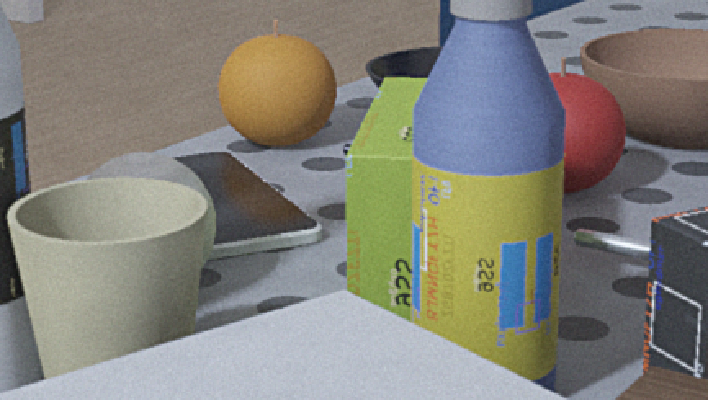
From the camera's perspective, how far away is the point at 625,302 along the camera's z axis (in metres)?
0.721

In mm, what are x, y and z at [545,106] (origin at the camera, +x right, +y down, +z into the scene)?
(70, -34, 580)

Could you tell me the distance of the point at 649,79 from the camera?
0.895 meters

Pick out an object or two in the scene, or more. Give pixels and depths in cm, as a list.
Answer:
- bottle (489, 183): 57.8 cm

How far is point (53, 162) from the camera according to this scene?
291.1cm

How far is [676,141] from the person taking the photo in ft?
3.028

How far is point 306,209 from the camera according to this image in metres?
0.841

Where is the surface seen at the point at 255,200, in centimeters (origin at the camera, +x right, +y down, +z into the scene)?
(-5.2, 0.0, 83.2)

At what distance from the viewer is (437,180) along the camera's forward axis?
23.09 inches

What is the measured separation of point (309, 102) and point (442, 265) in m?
0.338

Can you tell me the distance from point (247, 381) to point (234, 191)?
33.2 cm

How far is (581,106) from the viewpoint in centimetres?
83.0

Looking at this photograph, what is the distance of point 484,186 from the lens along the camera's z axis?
1.899 feet
